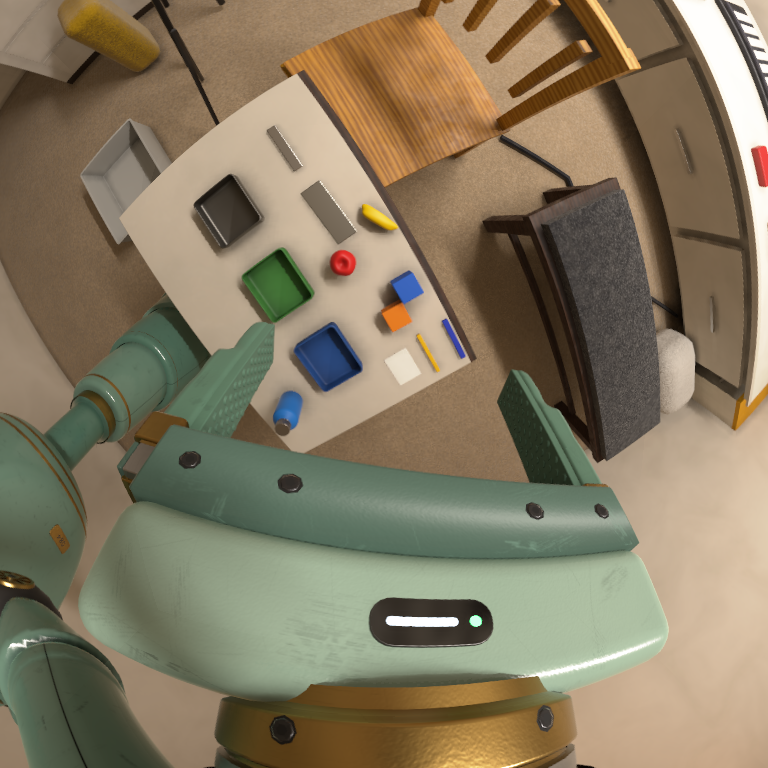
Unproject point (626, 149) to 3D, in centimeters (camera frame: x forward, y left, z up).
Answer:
(115.5, -132.0, 127.6)

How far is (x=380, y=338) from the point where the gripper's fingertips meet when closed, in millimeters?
618

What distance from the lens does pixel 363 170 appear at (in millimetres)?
594

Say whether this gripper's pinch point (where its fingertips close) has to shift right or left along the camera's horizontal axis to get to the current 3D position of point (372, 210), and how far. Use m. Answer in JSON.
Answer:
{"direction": "left", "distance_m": 0.027}

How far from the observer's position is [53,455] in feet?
1.097

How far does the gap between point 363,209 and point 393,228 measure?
0.073 metres

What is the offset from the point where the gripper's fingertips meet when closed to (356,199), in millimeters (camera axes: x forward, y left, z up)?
(469, 61, 374)

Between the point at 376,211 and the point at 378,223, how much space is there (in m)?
0.026

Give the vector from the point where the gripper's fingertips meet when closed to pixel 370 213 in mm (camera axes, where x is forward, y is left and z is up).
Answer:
(456, 31, 332)

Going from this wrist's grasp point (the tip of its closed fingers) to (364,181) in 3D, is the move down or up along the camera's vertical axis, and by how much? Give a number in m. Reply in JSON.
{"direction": "up", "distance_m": 0.410}

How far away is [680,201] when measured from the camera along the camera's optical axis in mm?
1013

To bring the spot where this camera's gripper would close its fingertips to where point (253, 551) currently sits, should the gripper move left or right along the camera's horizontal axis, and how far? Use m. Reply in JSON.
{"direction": "left", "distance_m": 0.024}

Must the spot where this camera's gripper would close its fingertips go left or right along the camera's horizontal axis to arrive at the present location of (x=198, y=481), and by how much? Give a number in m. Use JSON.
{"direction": "left", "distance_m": 0.038}

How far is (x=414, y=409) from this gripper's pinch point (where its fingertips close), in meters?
1.608

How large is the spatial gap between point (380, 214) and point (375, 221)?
0.059 ft

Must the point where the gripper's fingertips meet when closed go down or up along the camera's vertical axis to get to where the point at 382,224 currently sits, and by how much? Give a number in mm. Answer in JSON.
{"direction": "up", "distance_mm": 312}

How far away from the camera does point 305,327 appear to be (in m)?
0.736

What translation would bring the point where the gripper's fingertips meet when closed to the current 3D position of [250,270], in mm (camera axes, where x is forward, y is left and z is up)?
(494, 289, 233)

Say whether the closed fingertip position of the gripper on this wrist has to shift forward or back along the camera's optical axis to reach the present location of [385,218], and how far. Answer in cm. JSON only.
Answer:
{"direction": "forward", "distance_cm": 46.4}

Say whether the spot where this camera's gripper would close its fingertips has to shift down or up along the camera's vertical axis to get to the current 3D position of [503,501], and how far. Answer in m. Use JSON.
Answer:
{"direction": "down", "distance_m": 0.034}
